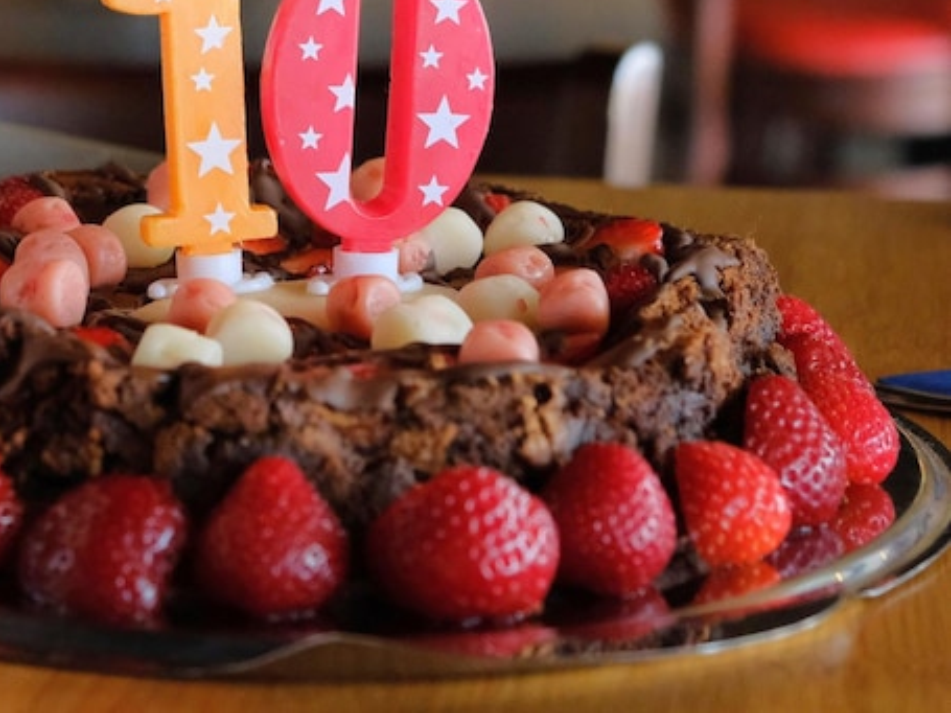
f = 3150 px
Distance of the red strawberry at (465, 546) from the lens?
63.7 cm

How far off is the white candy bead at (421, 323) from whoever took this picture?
70.4 cm

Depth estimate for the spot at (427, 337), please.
70.3 cm

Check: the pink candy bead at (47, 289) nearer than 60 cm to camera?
nope

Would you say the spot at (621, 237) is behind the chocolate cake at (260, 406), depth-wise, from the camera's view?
yep

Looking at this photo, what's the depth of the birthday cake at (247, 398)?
65.2 cm

